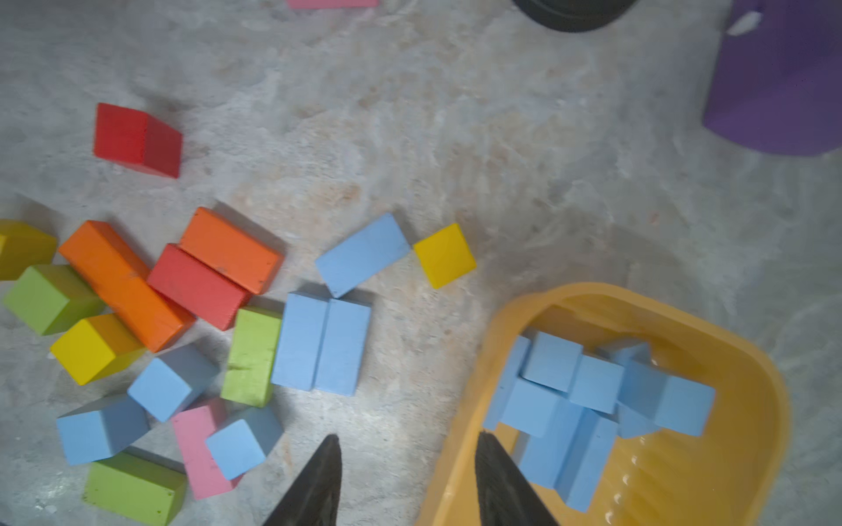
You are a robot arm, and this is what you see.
Question: If you flipped this picture across its vertical axis, on which side of the narrow blue brick seen at (375,247) would the pink block seen at (197,422) be: right or left? Answer in JSON.
Answer: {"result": "right"}

Question: If you're looking at the narrow blue brick seen at (375,247) in the image and want to look at the pink block seen at (197,422) next, which way do you shift your gaze, right or left? Answer in JSON.
Answer: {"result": "left"}

Question: If the screen darkens row by row starting at the bottom, which of the narrow blue brick seen at (375,247) or the pink block seen at (197,422) goes dark first? Answer in JSON.
Answer: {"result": "the pink block"}

Question: To group a napkin with the yellow tray seen at (673,479), which side of the photo, right or left, should it be placed on? Answer in JSON.
Answer: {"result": "right"}

